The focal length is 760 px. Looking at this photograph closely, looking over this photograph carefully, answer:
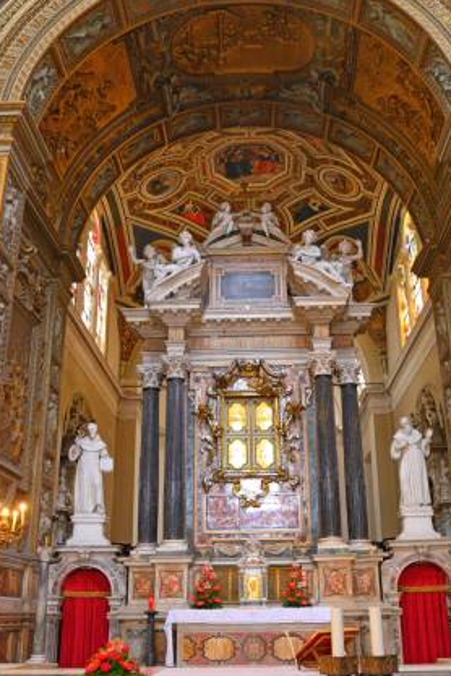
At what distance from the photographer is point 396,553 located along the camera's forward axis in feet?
38.5

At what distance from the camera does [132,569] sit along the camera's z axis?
11.8 meters

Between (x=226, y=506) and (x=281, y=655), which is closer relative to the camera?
(x=281, y=655)

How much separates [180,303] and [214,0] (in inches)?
210

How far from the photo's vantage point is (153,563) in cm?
1165

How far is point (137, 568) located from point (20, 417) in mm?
3054

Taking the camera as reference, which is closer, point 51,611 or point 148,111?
point 51,611

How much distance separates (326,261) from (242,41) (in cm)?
462

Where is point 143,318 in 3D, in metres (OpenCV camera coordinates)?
(-1.47, -0.35, 13.70)

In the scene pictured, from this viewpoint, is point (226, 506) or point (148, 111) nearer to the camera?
point (226, 506)

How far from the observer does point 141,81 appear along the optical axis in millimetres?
14749

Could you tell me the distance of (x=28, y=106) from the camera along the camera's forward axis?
11.9 meters

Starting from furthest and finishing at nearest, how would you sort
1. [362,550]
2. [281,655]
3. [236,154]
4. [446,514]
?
[236,154]
[446,514]
[362,550]
[281,655]

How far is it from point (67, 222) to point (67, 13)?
4001 mm

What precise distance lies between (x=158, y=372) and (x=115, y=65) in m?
5.73

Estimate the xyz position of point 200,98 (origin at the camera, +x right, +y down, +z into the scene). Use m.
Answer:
(-0.52, -4.97, 15.85)

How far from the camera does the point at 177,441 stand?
12.8 m

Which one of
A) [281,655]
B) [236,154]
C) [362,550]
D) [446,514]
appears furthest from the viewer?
[236,154]

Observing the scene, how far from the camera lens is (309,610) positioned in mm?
10033

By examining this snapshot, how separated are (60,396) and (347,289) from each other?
233 inches

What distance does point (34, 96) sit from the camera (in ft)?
40.2

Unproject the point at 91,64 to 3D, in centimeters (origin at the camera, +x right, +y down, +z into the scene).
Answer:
(-240, -491, 1377)

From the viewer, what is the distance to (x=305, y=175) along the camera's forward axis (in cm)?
1997
